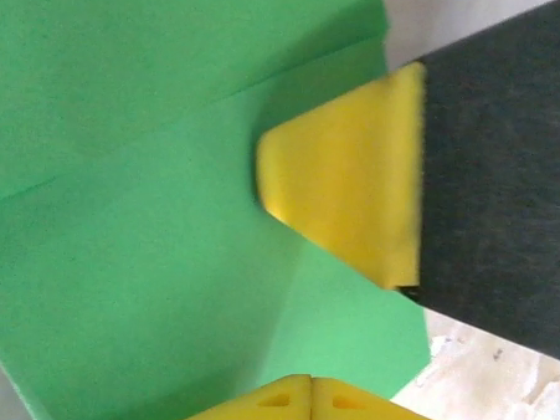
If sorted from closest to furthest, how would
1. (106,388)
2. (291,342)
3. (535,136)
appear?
(535,136) → (106,388) → (291,342)

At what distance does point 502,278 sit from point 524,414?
17.3 cm

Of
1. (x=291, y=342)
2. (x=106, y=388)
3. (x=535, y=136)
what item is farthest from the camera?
(x=291, y=342)

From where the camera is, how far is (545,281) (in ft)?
0.219

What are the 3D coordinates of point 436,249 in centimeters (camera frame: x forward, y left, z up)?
(7.0, -2.3, -0.6)

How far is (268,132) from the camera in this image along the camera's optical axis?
9.4 centimetres

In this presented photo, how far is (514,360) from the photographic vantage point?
0.620 ft

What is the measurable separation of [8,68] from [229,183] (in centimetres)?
4.1

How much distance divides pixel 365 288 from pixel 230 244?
44 millimetres

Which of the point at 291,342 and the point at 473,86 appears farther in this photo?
the point at 291,342

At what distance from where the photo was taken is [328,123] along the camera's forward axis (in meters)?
0.079

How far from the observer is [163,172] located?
0.089 m

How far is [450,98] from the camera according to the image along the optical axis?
0.219 feet

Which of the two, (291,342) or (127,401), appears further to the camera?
(291,342)

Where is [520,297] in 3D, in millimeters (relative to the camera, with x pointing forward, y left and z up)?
(68, -35, -13)

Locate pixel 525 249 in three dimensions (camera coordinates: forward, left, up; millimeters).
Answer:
(67, -35, -6)

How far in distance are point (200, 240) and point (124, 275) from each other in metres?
0.016

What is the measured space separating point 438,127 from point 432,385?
0.375 ft

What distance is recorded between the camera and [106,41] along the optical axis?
80 mm

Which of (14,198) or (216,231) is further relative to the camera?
(216,231)

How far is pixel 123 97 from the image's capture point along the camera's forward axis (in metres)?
0.083

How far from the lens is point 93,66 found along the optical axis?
7.9 centimetres

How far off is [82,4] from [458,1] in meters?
0.100
